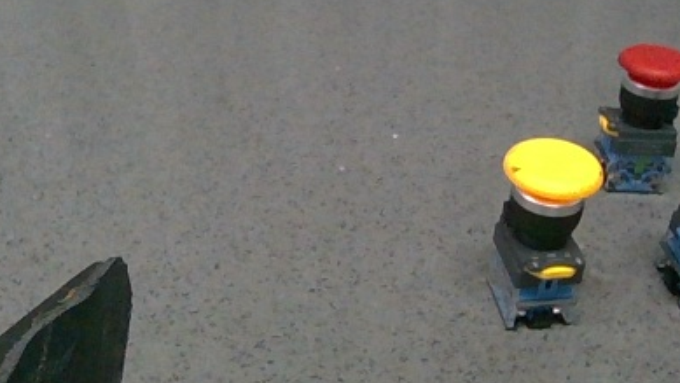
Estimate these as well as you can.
[request] If the red-capped button @ [654, 65] slid sideways at a constant speed, which way, left or right, would get it out of the photo sooner?
[reply] right
[request] Does hugging the right side of the frame give less or more clearance from the red-capped button @ [654, 65] than hugging the left side?
[reply] less
